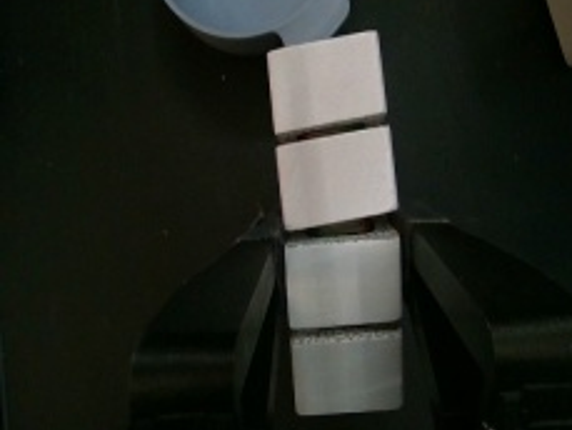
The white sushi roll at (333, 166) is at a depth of 11.3 centimetres.
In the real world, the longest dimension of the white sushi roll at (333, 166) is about 3.3 centimetres.
